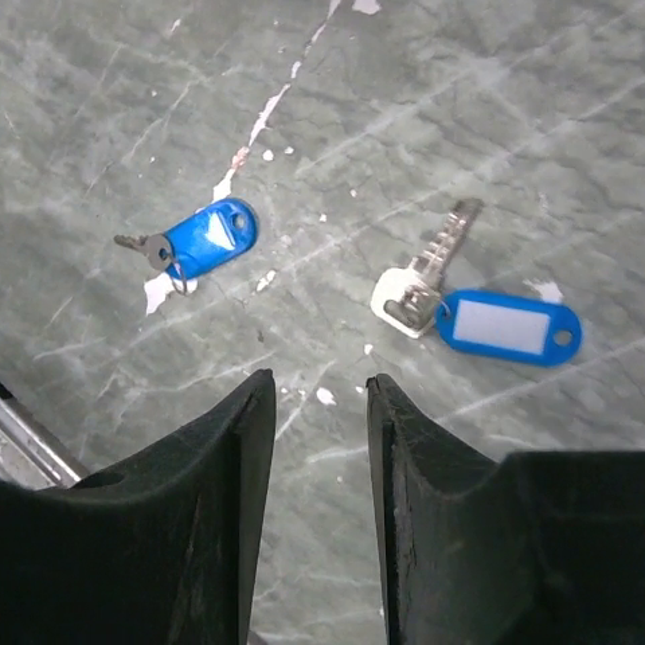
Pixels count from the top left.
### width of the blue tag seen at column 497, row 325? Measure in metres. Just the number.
0.02

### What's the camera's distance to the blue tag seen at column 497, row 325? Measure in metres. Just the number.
0.18

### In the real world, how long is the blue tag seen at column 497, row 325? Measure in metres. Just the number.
0.05

